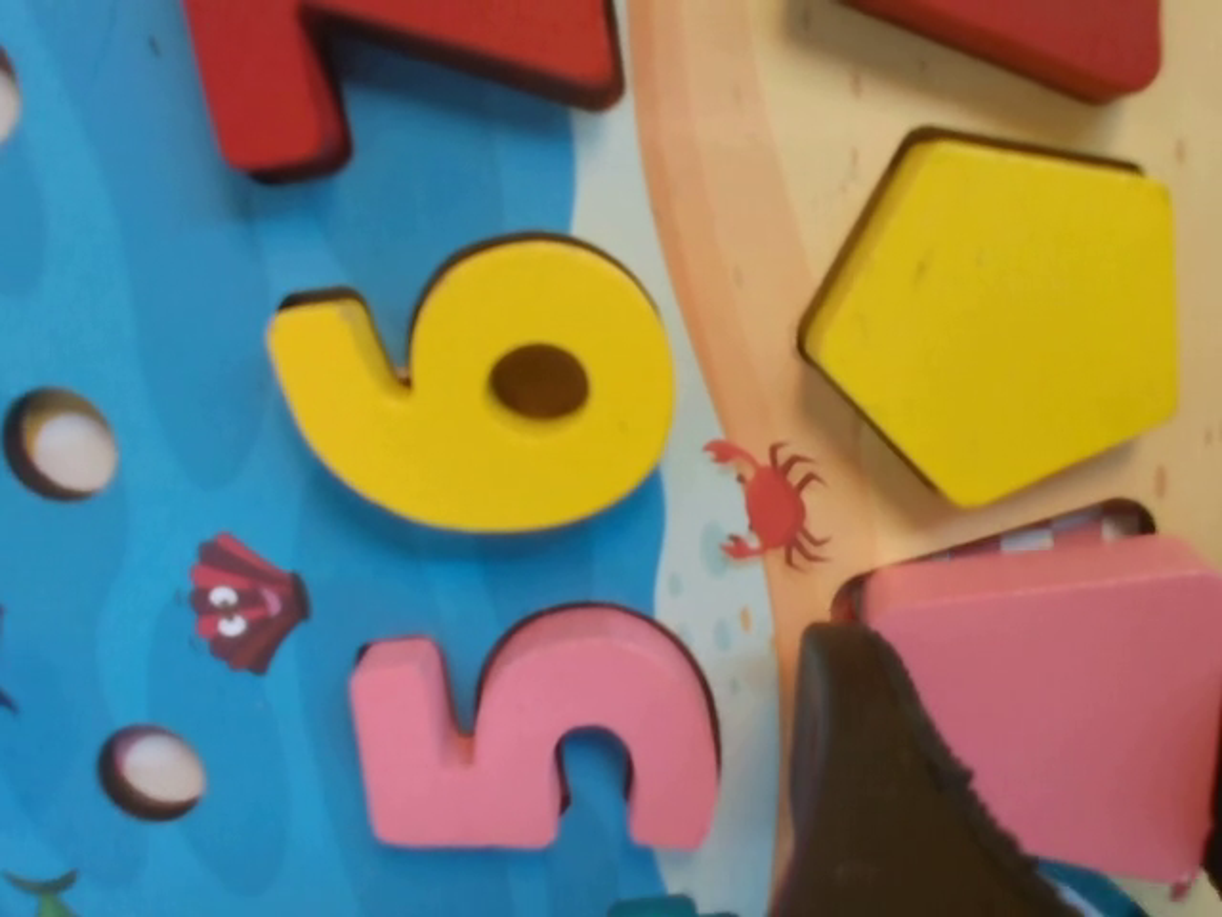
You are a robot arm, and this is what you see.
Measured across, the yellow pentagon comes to 35 millimetres.
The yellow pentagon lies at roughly 111 millimetres from the camera.
